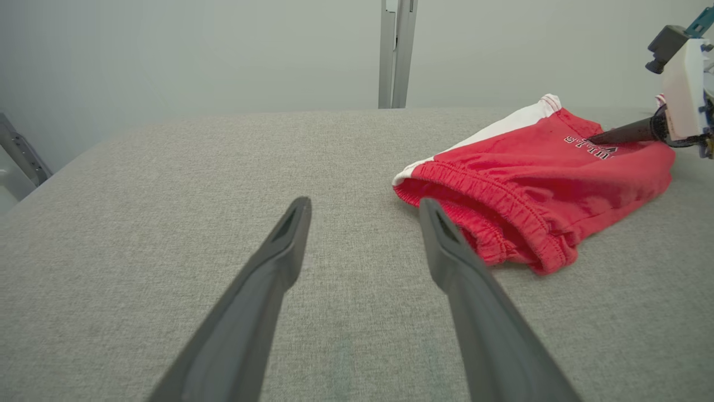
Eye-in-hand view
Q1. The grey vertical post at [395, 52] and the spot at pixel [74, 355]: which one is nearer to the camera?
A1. the spot at pixel [74, 355]

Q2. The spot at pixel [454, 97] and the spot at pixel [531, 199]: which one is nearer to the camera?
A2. the spot at pixel [531, 199]

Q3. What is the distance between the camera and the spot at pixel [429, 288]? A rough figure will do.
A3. 7 inches

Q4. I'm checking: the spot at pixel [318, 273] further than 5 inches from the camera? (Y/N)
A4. Y

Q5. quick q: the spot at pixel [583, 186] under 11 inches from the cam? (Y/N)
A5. Y

